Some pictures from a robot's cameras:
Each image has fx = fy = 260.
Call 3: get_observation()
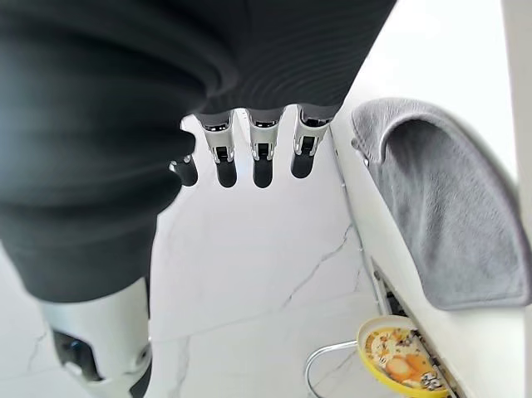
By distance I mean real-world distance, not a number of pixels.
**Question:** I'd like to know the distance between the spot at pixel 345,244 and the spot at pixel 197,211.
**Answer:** 45.9 cm.

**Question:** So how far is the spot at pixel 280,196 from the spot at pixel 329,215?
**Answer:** 15.6 cm.

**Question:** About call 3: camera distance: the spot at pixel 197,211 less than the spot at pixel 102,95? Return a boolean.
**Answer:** False

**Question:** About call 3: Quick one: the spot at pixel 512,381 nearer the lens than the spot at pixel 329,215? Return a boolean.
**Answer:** True

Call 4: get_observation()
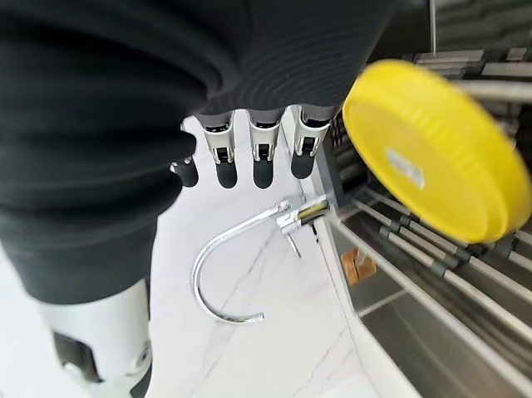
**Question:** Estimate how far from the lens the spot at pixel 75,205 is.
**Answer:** 5.5 cm.

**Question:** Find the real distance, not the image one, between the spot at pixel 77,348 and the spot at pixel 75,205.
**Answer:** 3.4 cm.

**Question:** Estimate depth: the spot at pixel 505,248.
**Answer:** 28.4 cm.

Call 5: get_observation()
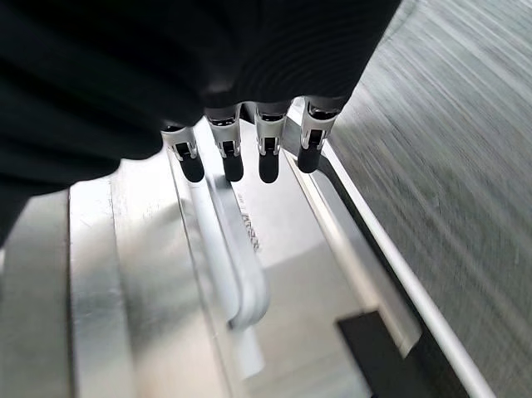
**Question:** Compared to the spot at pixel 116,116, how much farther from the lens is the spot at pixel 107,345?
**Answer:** 8.6 cm.

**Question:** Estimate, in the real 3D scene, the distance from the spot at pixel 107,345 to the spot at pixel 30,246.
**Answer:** 8.8 cm.

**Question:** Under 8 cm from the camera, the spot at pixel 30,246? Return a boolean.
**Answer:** False

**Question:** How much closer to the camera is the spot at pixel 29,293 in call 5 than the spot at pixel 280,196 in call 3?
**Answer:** 62.3 cm.

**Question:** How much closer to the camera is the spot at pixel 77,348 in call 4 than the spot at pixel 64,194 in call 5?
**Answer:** 14.0 cm.

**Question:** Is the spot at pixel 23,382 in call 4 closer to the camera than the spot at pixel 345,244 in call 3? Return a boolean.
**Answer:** True

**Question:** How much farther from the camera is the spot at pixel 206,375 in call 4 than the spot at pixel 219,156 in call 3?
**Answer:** 46.7 cm.

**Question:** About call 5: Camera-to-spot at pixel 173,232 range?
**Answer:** 19.5 cm.

